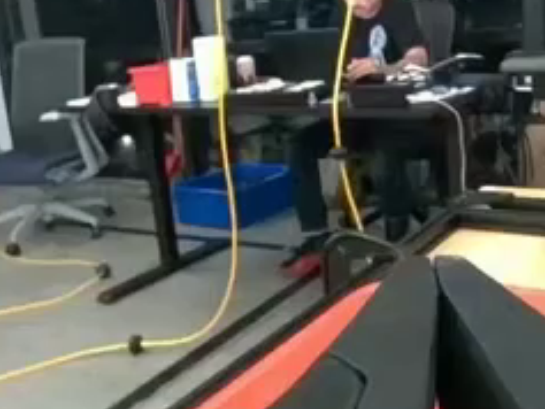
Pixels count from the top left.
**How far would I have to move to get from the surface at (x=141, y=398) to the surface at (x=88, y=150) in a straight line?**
201.0cm

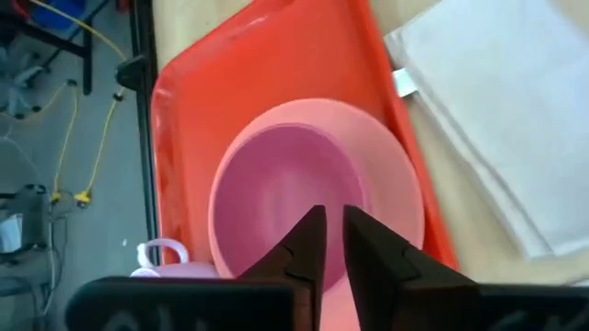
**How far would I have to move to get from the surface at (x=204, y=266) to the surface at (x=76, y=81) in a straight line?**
313.1cm

